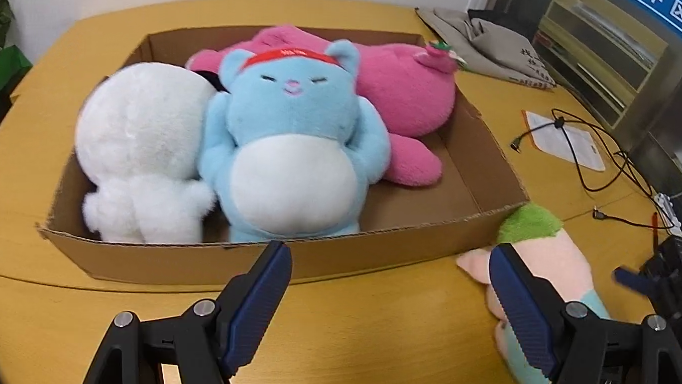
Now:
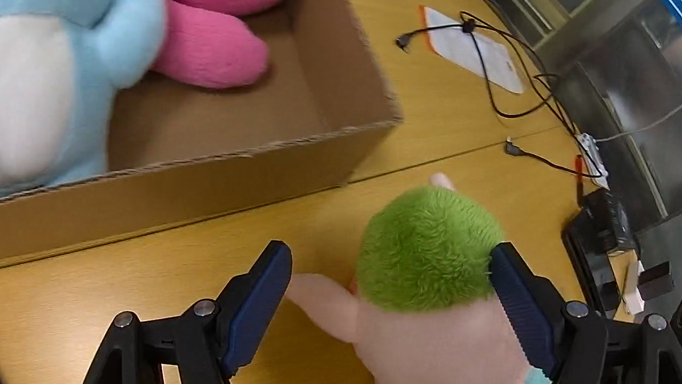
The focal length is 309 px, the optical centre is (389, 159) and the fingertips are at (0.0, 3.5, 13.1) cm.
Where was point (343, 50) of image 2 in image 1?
[485, 160]
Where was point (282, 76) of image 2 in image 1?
[447, 177]
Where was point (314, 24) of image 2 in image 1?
[464, 142]
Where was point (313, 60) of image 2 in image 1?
[465, 166]
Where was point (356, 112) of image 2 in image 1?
[498, 197]
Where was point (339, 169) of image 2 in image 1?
[492, 231]
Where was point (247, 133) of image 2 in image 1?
[435, 213]
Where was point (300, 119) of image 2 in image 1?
[464, 205]
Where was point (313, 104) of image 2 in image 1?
[469, 194]
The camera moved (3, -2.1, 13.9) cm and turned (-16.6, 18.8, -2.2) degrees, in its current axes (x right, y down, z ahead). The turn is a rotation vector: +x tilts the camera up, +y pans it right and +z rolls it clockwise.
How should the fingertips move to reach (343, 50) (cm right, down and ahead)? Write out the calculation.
In image 1: (485, 160)
Lens distortion: too large to triangulate
Depth by eye: about 19.7 cm
Right of the camera: about -3.1 cm
Down from the camera: about -7.3 cm
From the fingertips = (right, down, depth) - fingertips = (-3.1, -7.3, 19.7) - (0.0, 3.5, 13.1) = (-3.1, -10.8, 6.6) cm
Between the fingers? no
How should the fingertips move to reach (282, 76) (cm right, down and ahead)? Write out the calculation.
In image 1: (447, 177)
Lens distortion: too large to triangulate
Depth by eye: about 21.9 cm
Right of the camera: about -8.2 cm
Down from the camera: about -6.3 cm
From the fingertips = (right, down, depth) - fingertips = (-8.2, -6.3, 21.9) - (0.0, 3.5, 13.1) = (-8.2, -9.8, 8.8) cm
Between the fingers? no
